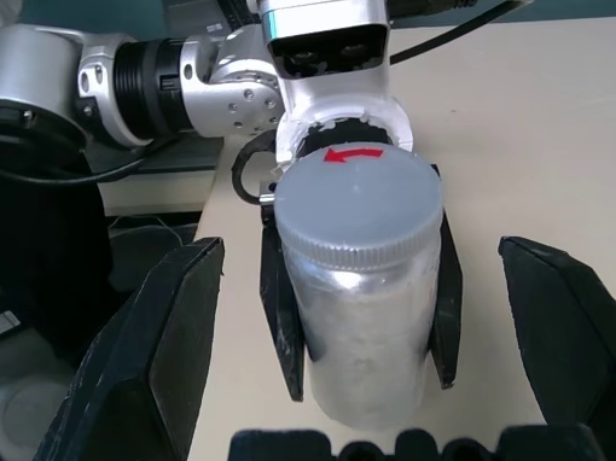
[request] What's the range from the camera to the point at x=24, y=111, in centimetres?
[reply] 25.9 centimetres
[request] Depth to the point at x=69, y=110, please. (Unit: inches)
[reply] 10.7 inches
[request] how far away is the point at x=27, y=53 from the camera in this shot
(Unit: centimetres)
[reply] 26.3 centimetres
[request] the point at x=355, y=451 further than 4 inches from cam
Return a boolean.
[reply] false
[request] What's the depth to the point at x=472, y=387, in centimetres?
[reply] 25.7 centimetres
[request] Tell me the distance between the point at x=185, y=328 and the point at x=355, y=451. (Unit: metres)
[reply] 0.051 metres
